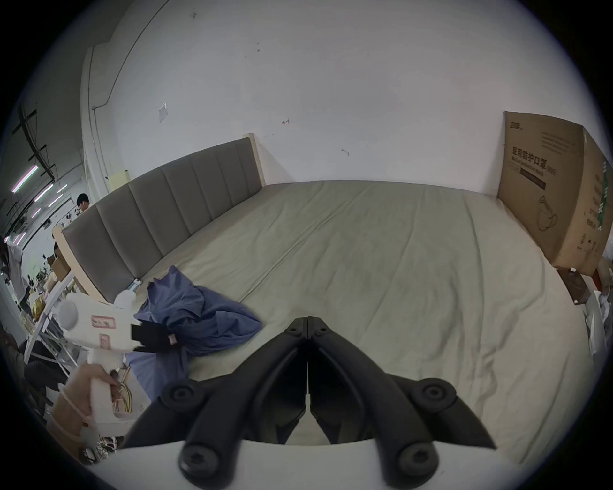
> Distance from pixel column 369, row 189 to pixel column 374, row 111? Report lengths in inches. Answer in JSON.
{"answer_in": 16.5}
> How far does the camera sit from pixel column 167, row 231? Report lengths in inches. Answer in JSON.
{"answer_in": 24.8}
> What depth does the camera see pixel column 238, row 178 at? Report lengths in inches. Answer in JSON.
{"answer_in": 38.0}
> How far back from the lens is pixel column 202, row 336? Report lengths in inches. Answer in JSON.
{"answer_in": 11.0}
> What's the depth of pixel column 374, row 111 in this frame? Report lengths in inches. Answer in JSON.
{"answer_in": 27.8}
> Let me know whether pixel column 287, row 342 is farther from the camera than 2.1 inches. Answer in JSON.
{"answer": true}
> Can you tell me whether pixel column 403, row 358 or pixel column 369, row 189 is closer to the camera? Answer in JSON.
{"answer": "pixel column 403, row 358"}
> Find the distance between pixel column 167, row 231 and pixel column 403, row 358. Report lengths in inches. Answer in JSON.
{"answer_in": 34.7}
